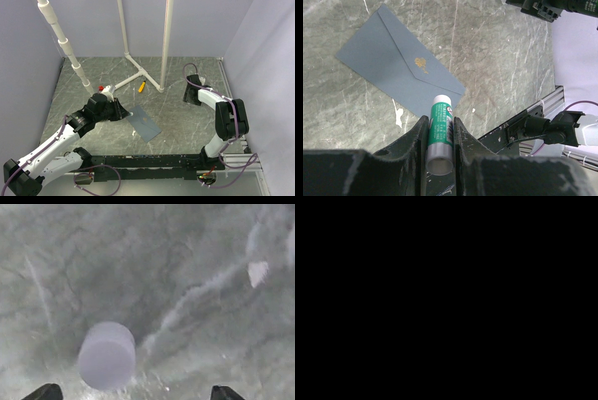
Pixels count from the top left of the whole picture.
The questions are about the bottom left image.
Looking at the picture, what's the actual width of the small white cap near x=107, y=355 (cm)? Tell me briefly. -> The small white cap near x=107, y=355 has a width of 2.0 centimetres.
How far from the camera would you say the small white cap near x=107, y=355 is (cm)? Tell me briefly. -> From the viewpoint of this photo, the small white cap near x=107, y=355 is 14.9 centimetres away.
